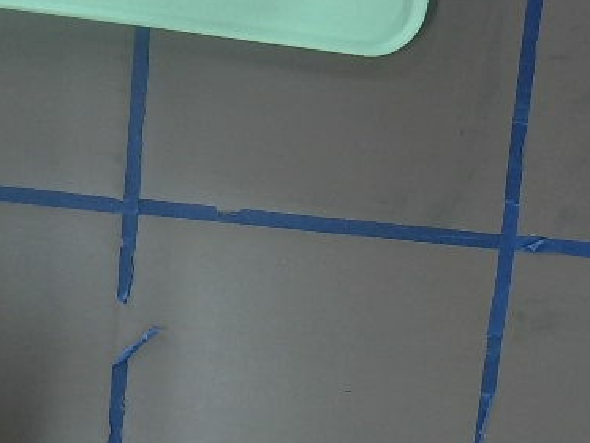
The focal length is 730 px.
Query: Has point 562,315 got more than 20 centimetres of space between it and the camera?
Result: Yes.
Query: Give the depth of point 370,328 relative to the camera. Say it as you would aloud.
Result: Forty-seven centimetres.
Query: What's the length of the vector from point 181,231 to point 416,177? Say it as you would aloud.
Result: Sixteen centimetres.
